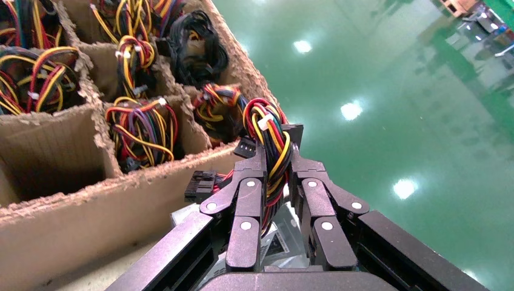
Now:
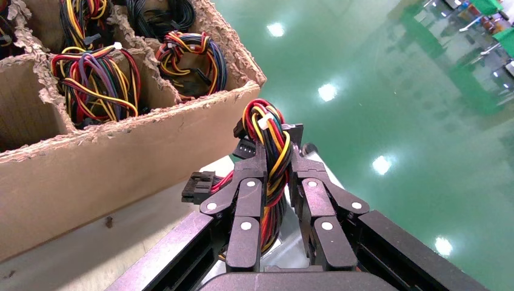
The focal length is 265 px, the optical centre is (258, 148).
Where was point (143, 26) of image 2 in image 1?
[182, 73]
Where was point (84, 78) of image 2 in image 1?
[131, 126]
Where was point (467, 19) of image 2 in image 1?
[503, 44]
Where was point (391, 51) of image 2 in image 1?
[420, 73]
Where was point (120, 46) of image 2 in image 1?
[163, 101]
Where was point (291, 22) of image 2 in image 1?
[318, 41]
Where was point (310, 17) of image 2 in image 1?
[337, 37]
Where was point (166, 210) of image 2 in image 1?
hidden
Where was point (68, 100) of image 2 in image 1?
[116, 145]
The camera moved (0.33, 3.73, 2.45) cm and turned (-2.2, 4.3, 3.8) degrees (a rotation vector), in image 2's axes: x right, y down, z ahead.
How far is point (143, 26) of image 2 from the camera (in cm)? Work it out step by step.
Match in image 1: (182, 73)
Lens distortion: small
Without the rotation = (182, 73) rotated by (2.2, -4.3, -3.8) degrees = (154, 66)
Parallax in y = 66 − 26 = 40 px
Pixels from centre = 66 − 148 = -82 px
Depth = (focal length × move down − pixels from centre × move ahead) / parallax = (265 × 3.73 − (-82) × 2.45) / 40 = (988.45 − (-200.9)) / 40 = 1189.35 / 40 = 29.7 cm
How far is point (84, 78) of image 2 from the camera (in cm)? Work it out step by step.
Match in image 1: (131, 126)
Lens distortion: small
Without the rotation = (131, 126) rotated by (2.2, -4.3, -3.8) degrees = (104, 124)
Parallax in y = 124 − 78 = 46 px
Pixels from centre = 124 − 148 = -24 px
Depth = (focal length × move down − pixels from centre × move ahead) / parallax = (265 × 3.73 − (-24) × 2.45) / 46 = (988.45 − (-58.8)) / 46 = 1047.25 / 46 = 22.8 cm
